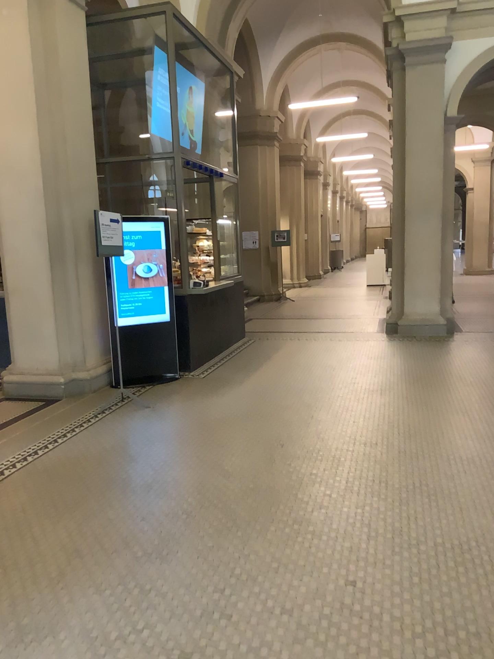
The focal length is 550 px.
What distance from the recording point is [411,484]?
3.31 m

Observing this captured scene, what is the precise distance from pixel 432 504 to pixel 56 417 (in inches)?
129

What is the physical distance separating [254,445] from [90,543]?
1532 millimetres

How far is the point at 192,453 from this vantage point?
392 cm

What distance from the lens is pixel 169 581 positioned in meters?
2.43

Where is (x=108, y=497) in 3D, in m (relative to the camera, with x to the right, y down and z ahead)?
(-0.84, 1.01, 3.27)

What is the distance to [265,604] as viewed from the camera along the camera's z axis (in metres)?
2.26

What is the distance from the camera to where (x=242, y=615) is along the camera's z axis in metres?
2.20

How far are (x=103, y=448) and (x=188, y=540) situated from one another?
1.53 meters

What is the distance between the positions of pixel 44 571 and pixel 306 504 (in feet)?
4.61

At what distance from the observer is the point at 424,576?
2.40 meters

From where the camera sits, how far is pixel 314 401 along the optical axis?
4.98 meters

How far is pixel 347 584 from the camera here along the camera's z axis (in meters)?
2.37

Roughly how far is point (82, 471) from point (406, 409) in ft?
8.70

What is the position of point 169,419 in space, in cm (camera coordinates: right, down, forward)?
(-67, 78, 467)

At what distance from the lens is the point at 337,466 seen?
3.62 metres

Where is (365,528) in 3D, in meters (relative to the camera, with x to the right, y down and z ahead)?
(0.61, 1.03, 2.83)
